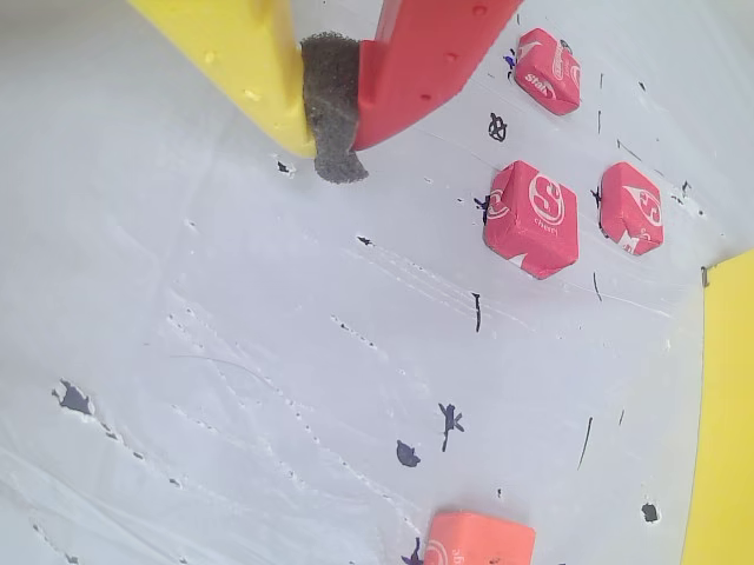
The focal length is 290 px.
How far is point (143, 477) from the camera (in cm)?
10.5
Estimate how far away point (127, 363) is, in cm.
11.0
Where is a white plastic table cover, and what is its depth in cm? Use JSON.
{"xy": [255, 323], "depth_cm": 12.8}
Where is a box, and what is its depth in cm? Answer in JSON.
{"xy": [533, 224], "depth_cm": 17.5}
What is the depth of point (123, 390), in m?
0.108
